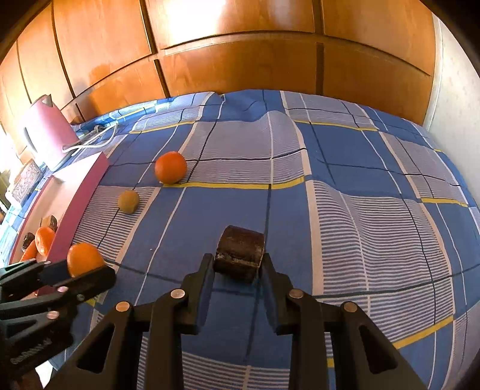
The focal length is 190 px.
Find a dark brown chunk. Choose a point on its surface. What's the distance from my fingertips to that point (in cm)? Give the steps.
Where the fingertips would meet: pixel (237, 260), depth ≈ 12.9 cm
Dark brown chunk: pixel (240, 253), depth ≈ 11.0 cm
Forward = object depth − fingertip depth = 11.0 − 12.9 = -1.9 cm
Right of the fingertips ≈ 0.2 cm
Down from the fingertips ≈ -0.9 cm
Total distance = √(forward² + right² + down²) = √((-1.9)² + 0.2² + (-0.9)²) = 2.1 cm
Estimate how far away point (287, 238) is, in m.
0.14
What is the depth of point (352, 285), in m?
0.11
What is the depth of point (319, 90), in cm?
34.7
